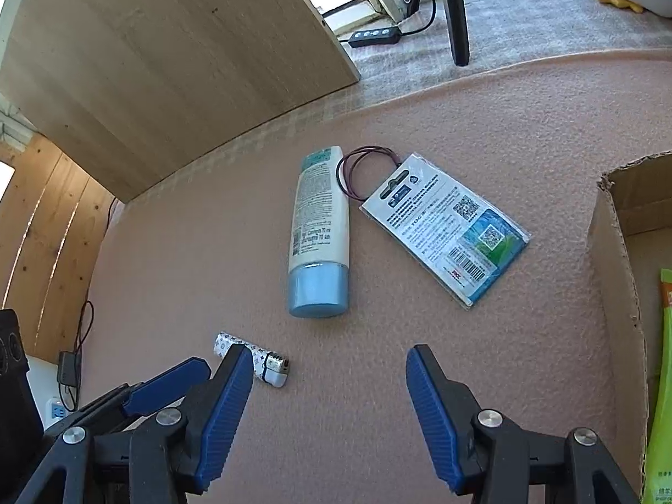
Would a 20 mm slot accommodate the blue cap seen at (315, 288) widthwise?
Answer:
no
I'd like the distance from the camera to the blue cap seen at (315, 288). Answer in a sentence.
Answer:
In camera coordinates, the blue cap seen at (315, 288) has a depth of 218 mm.
Which one is farther, camera-wise: the wooden board seen at (156, 34) or the hand cream tube? Answer in a sentence.
Answer:
Between the wooden board seen at (156, 34) and the hand cream tube, the one lying at greater depth is the wooden board.
